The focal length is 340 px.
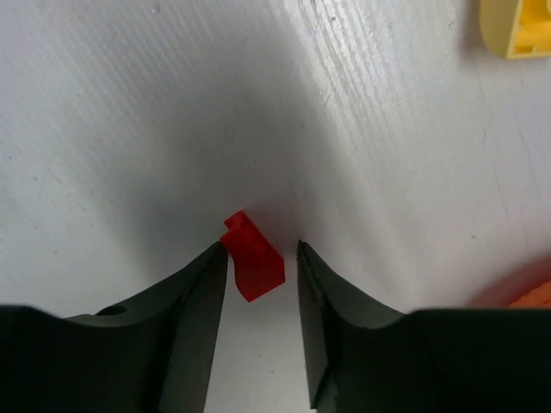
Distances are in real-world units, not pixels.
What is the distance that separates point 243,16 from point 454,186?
105 mm

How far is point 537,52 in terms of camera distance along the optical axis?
9.8 cm

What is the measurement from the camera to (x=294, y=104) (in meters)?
0.12

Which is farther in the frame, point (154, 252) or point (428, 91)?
point (154, 252)

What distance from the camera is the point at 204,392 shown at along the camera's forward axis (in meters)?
0.11

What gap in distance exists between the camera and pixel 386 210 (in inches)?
5.66

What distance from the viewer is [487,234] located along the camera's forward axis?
0.15 meters

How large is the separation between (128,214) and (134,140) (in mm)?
33

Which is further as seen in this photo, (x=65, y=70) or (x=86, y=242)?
(x=86, y=242)

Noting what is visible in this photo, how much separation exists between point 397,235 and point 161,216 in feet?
0.34

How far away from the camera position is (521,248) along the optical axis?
15.3 centimetres

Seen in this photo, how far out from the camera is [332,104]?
124 mm

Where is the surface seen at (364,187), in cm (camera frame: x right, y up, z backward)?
(3.7, 1.0, -13.9)

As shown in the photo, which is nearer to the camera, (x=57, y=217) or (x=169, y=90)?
(x=169, y=90)

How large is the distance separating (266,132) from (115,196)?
0.07m

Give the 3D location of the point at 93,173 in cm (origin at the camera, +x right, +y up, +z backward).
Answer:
(-7.3, 1.5, -13.4)

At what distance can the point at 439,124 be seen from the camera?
0.13 metres
